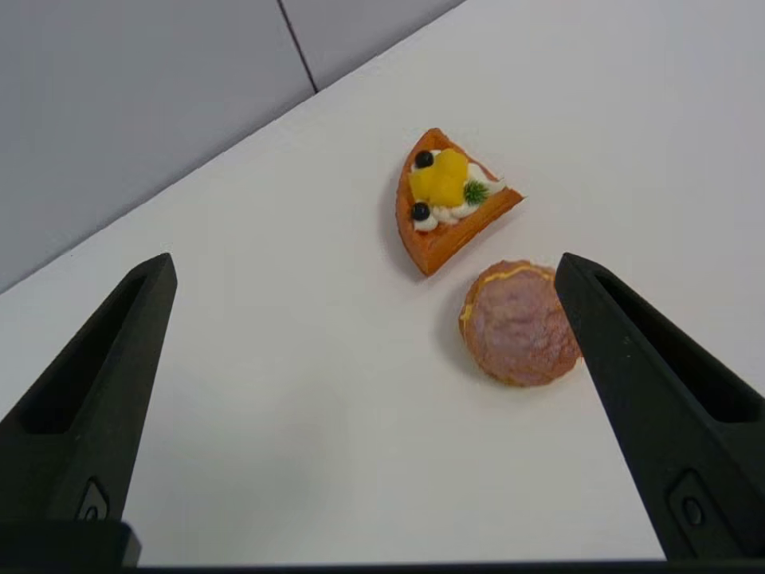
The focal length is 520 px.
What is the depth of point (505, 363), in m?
0.29
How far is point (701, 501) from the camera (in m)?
0.07
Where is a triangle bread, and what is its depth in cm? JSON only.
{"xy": [445, 203], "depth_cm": 33.4}
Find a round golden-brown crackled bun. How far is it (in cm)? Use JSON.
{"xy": [517, 324], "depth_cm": 28.3}
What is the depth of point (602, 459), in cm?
29.7
